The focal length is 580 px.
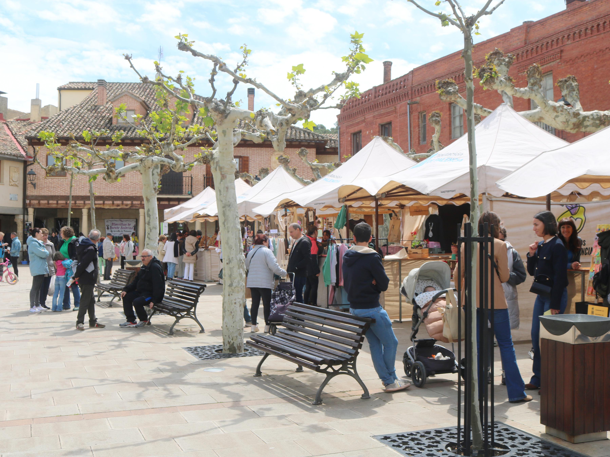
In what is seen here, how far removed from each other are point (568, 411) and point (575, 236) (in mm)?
2909

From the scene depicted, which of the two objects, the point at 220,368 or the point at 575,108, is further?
the point at 575,108

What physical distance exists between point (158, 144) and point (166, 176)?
21.5 m

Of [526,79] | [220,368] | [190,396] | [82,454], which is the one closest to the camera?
[82,454]

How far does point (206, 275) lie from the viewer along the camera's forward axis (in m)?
20.0

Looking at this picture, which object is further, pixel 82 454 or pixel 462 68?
pixel 462 68

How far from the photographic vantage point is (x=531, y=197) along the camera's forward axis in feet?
24.2

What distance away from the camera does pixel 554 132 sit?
71.9 ft

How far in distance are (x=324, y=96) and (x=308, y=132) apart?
96.8 ft

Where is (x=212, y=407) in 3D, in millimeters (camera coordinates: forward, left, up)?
(5375, 862, -1675)

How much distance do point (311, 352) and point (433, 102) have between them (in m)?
23.8

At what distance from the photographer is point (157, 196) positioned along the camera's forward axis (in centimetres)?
3666

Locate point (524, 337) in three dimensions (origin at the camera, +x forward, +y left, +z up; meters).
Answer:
(8.45, -3.20, -1.59)

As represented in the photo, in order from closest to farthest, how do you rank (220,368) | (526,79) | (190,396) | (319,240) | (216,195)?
(190,396)
(220,368)
(216,195)
(319,240)
(526,79)

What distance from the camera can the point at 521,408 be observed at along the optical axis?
534 centimetres

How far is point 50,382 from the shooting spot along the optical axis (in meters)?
6.30

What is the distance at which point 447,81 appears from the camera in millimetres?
12804

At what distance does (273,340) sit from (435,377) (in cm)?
191

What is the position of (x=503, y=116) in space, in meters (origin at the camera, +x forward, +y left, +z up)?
(10.36, -3.56, 2.01)

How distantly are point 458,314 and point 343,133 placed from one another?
30931 millimetres

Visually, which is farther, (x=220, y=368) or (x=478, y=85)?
(x=478, y=85)

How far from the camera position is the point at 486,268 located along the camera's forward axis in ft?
13.5

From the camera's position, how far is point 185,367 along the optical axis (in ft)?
23.2
